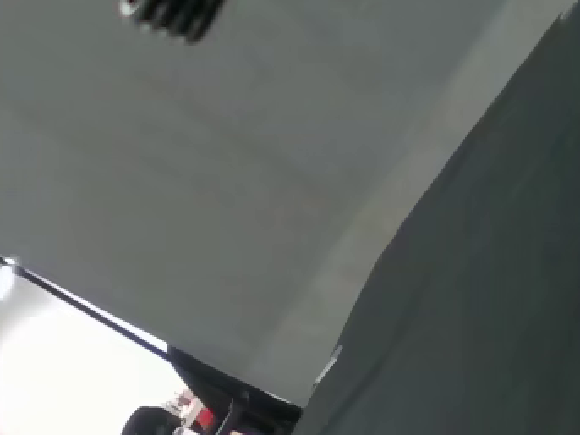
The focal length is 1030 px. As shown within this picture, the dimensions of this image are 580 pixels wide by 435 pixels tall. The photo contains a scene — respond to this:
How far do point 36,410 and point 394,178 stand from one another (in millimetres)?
5682

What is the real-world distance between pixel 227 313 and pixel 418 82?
2.450ft

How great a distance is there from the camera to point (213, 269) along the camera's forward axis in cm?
220.8

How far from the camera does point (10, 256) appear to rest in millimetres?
2347

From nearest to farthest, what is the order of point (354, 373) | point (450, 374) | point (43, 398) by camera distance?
point (450, 374), point (354, 373), point (43, 398)

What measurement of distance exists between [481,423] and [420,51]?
1.482 m

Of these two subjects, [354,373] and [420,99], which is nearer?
[354,373]

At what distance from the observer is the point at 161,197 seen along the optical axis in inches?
83.41

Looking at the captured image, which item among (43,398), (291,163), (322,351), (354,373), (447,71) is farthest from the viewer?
(43,398)

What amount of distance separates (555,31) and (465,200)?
16.2 cm

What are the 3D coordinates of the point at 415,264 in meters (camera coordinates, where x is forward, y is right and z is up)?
(0.719, 0.088, -0.033)

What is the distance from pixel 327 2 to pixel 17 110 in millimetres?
697

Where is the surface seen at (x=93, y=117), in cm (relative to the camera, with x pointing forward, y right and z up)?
(204.2, -37.9, 19.2)

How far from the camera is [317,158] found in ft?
6.412

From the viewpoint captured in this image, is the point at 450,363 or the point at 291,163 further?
the point at 291,163

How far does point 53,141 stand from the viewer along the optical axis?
211.1cm

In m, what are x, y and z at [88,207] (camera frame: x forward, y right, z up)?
(2.194, -0.421, 0.020)

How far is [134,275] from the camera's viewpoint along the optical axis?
7.498ft

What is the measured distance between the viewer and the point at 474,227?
0.589 metres

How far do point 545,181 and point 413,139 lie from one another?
141.2 centimetres

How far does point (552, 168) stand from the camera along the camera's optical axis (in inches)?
19.02

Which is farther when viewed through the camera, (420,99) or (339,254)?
(339,254)

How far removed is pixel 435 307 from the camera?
0.553 meters
